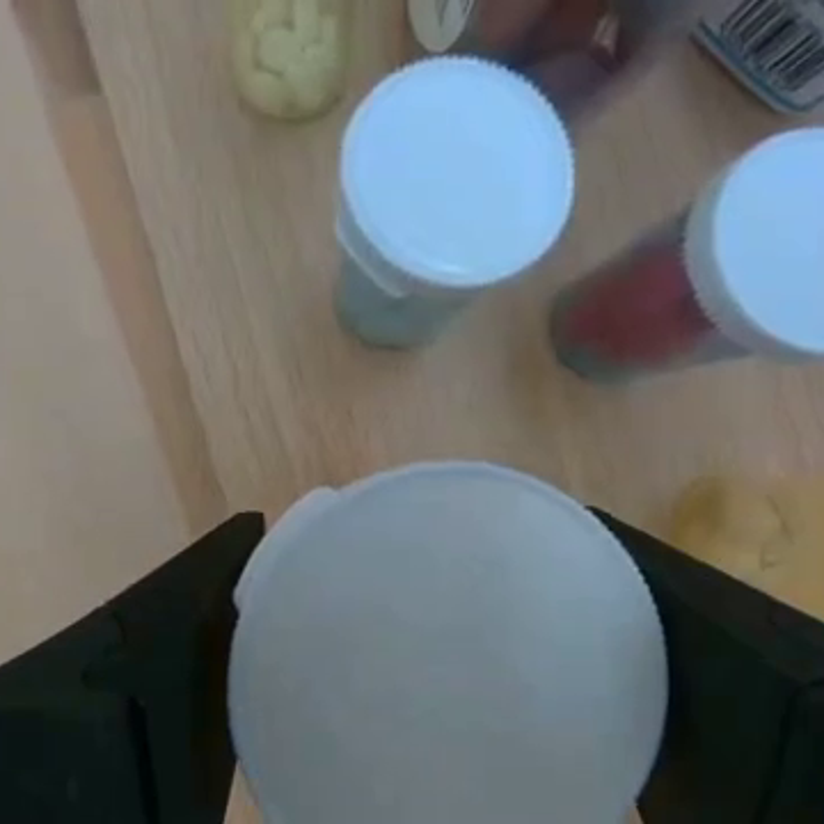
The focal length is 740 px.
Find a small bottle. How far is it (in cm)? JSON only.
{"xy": [456, 145], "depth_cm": 8.2}
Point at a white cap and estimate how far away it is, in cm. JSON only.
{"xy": [806, 252], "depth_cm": 8.3}
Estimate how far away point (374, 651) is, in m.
0.078
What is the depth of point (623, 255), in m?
0.118
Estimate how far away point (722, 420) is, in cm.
14.6
